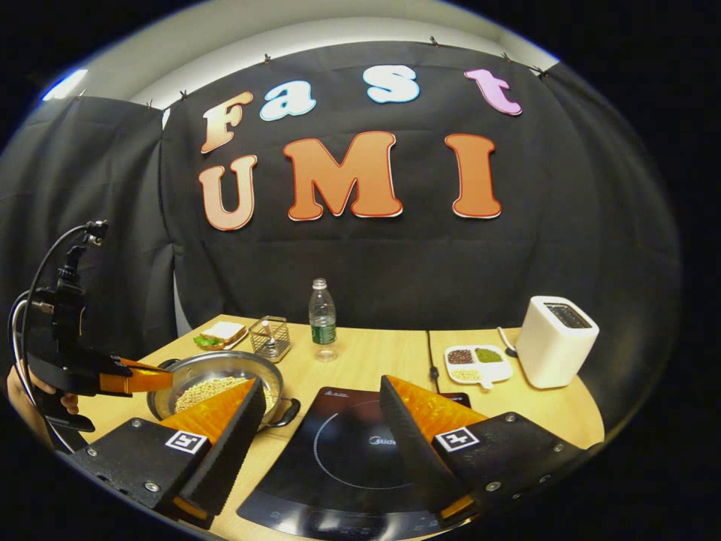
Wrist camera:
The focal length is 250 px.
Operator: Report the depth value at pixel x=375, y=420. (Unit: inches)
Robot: 12.7 in
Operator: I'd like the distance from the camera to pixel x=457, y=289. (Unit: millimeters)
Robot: 664 mm
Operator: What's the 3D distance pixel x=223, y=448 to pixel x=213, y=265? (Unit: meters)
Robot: 0.856 m
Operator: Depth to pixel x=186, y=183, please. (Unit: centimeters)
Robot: 68.5 cm
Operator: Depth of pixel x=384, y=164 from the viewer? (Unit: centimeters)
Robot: 58.9 cm
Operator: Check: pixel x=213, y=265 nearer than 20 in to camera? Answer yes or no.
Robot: no
